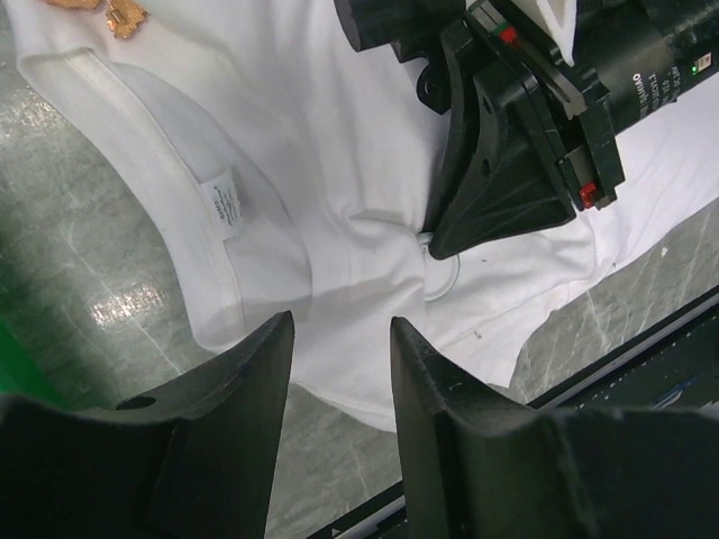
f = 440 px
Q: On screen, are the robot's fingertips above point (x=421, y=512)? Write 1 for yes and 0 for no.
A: 1
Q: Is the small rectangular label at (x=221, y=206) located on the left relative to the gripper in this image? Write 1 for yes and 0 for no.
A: 1
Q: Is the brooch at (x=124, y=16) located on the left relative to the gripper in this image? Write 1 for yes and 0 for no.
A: 1
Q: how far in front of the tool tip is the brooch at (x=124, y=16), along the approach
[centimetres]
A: 11.7 cm
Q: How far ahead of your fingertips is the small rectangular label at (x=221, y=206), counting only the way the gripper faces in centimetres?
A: 8.8 cm
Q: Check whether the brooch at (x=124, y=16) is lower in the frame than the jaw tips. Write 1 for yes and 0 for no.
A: 0
